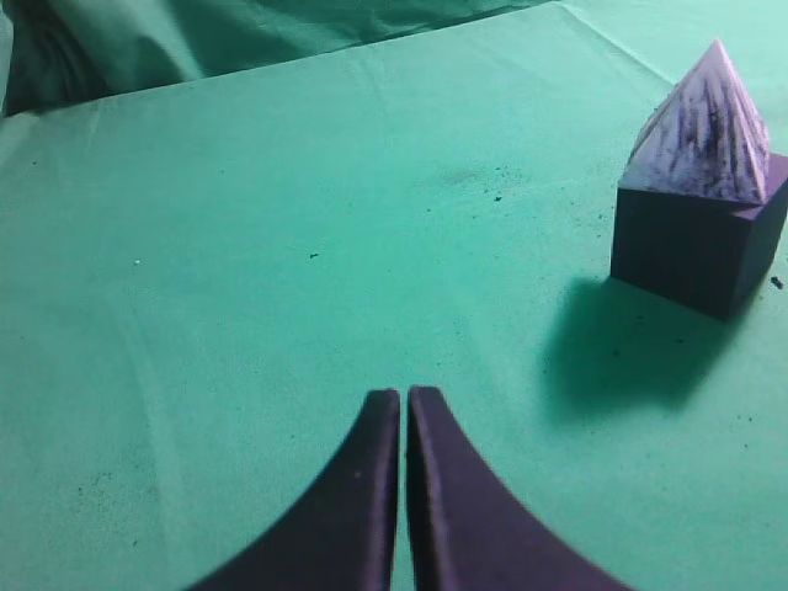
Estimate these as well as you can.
Say whether the arm needs to shift left or right to align with the pyramid at x=702, y=147.
Right
Tell me whether the pyramid at x=702, y=147 is above or below the gripper axis in the wrist view, and how far. Give it in millimetres.
Up: 29 millimeters
how far forward must the claw go to be level with the pyramid at x=702, y=147
Give it in millimetres.
172 millimeters
